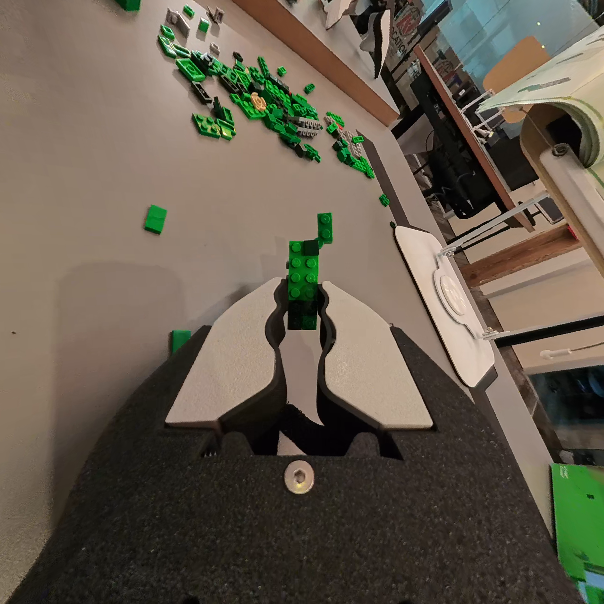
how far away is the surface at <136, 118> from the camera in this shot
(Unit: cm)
It's about 15.6 cm away.
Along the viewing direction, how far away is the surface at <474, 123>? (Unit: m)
Maybe 1.555 m.
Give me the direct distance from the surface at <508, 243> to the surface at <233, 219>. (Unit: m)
Somewhere around 3.847 m.
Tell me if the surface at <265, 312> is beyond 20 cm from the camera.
Nope.
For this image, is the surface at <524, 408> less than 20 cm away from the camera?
Nope.
